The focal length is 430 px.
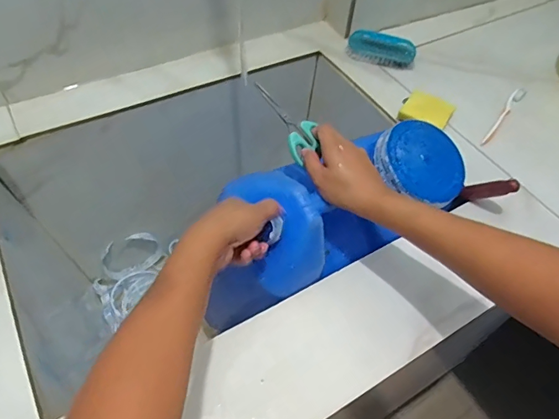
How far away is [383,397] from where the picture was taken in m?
1.269

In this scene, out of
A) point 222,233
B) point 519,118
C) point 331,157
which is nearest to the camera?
point 222,233

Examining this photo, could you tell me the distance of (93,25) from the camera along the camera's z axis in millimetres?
654

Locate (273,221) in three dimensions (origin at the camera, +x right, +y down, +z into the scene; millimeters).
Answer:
(-7, 13, 458)

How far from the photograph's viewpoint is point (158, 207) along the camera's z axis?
2.948ft

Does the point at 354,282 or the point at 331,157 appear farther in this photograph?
the point at 354,282

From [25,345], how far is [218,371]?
0.211 m

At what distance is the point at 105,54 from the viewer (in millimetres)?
685

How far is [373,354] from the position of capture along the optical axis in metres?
0.470

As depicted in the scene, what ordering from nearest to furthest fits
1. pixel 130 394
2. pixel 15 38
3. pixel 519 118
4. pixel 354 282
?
pixel 130 394 < pixel 354 282 < pixel 15 38 < pixel 519 118

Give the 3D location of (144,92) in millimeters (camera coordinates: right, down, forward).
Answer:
(-232, -202, 741)

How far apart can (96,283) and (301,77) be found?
61.3cm

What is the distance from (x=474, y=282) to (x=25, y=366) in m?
0.449

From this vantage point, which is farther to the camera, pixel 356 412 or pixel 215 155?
pixel 356 412

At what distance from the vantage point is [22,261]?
589 mm

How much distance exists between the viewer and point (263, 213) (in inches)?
16.96

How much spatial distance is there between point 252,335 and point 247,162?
43.6cm

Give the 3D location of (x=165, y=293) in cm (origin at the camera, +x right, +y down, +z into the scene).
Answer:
(-7.9, 5.9, 29.8)

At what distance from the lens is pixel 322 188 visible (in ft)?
1.552

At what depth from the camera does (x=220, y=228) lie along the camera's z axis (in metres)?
0.369

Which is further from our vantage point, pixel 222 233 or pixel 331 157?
pixel 331 157

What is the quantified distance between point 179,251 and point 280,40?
61.7 centimetres
